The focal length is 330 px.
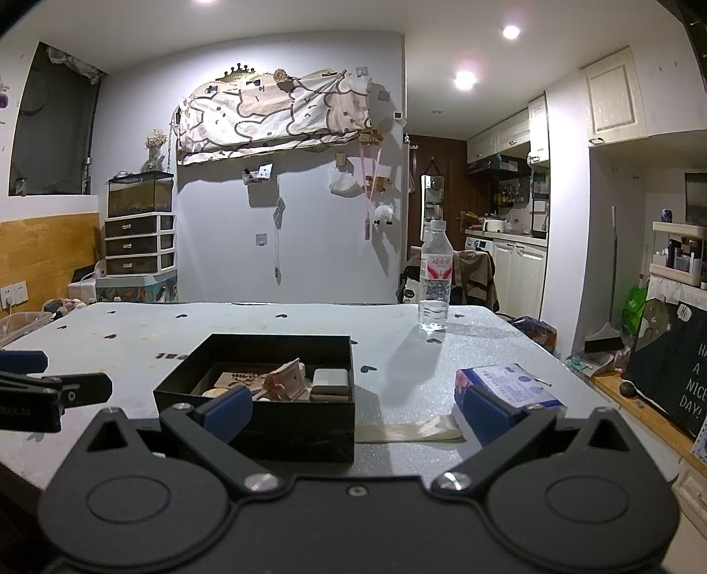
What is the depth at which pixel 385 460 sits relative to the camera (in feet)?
0.93

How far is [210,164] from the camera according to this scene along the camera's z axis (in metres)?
1.34

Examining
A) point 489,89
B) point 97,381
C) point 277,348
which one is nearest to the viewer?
point 97,381

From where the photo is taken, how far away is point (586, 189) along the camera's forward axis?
139.2 centimetres

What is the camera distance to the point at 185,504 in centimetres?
4.4

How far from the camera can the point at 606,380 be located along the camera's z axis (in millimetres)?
1318

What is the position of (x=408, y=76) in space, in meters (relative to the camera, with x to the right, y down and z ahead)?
(0.315, -1.509, 1.759)

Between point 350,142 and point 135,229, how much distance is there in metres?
1.04

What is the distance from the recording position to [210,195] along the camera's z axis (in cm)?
138.9

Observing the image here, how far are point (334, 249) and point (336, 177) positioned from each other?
330mm

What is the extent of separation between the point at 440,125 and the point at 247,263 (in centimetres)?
240.8

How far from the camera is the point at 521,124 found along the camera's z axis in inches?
82.15

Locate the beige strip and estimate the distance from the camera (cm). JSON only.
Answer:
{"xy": [408, 431], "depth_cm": 32.8}

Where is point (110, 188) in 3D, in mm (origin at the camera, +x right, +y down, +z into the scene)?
(-1200, -566, 1162)

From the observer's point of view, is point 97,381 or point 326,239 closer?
point 97,381

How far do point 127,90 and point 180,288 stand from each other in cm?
122.4

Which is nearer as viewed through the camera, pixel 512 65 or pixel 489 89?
pixel 512 65

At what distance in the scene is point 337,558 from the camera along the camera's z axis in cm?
3.8
